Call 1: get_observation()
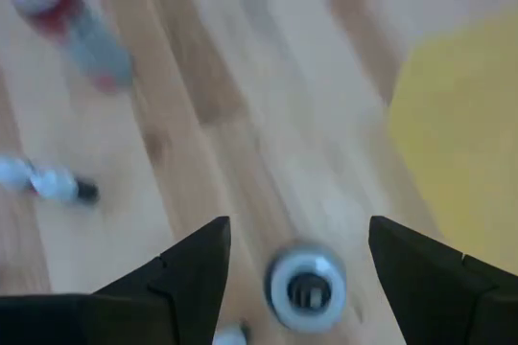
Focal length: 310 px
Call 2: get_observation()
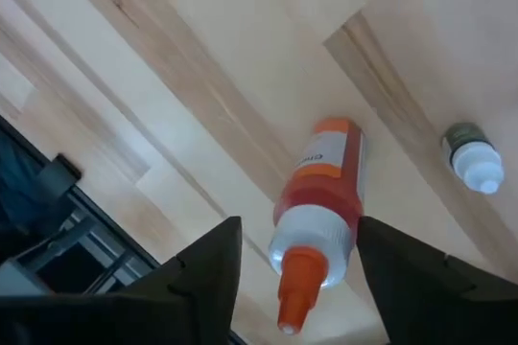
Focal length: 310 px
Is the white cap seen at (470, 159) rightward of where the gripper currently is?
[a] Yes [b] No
a
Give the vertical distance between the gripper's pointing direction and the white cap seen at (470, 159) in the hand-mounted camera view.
0.015 meters up
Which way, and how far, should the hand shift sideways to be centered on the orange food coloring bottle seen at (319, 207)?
0.005 meters to the right
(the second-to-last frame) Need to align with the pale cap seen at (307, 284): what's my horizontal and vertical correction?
0.003 meters to the right and 0.019 meters down
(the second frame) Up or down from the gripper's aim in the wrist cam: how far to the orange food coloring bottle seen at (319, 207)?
0.011 meters up
